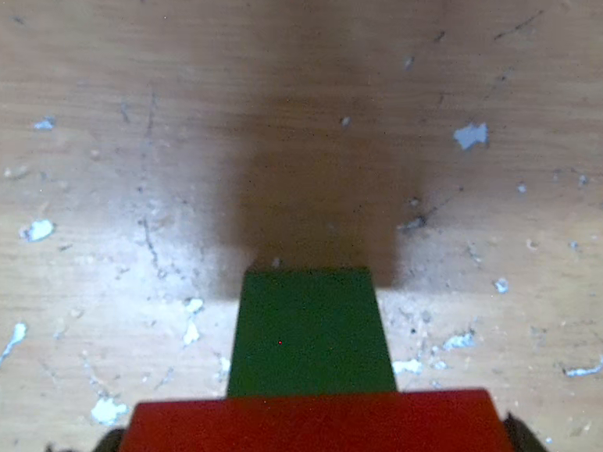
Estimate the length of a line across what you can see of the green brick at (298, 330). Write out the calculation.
Real size ≈ 3.2 cm
Opposite edges: (235, 333), (384, 328)
Size in pixels = √((384 - 235)² + (333 - 328)²) = 149 px
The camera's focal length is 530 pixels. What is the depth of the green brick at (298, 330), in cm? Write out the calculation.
Depth = focal length · real size / size in pixels = 530 · 3.2 / 149 = 11.4 cm
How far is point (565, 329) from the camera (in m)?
0.14
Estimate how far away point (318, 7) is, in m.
0.11
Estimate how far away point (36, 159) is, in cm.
11.9
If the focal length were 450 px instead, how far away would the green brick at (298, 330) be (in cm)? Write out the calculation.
Depth = focal length · real size / size in pixels = 450 · 3.2 / 149 = 9.7 cm
